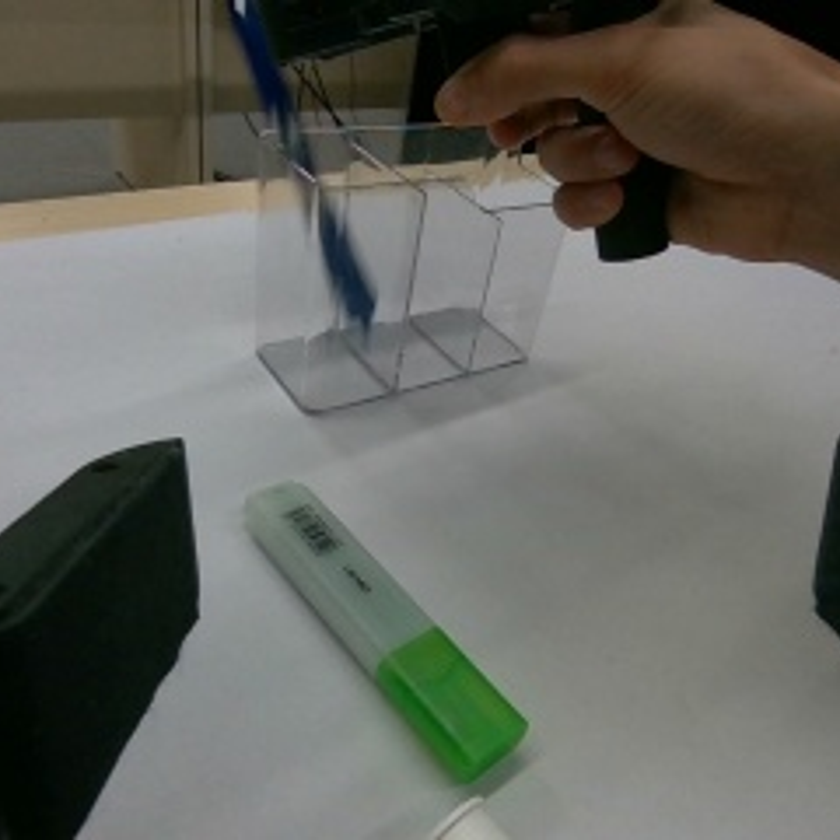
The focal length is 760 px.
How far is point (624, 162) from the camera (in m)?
0.244
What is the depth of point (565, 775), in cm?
21.4
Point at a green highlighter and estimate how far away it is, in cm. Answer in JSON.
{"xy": [456, 708], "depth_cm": 20.8}
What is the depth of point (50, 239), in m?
0.411
